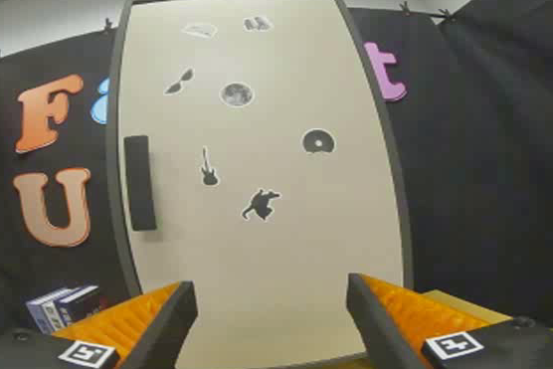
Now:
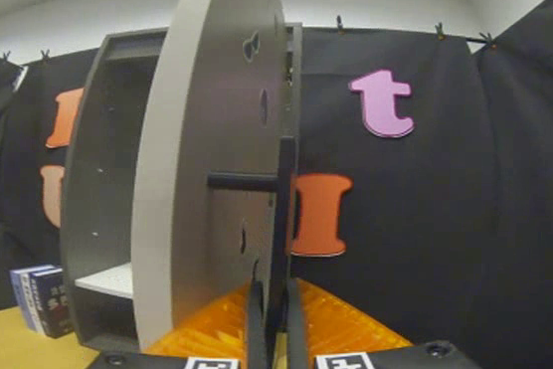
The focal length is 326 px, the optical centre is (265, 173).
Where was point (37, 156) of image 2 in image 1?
[5, 166]
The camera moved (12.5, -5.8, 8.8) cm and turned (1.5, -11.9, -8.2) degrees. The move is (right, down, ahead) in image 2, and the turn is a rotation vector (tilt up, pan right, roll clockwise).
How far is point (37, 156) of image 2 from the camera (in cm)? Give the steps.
Match in image 1: (5, 166)
Lens distortion: too large to triangulate
Depth ≈ 103.9 cm
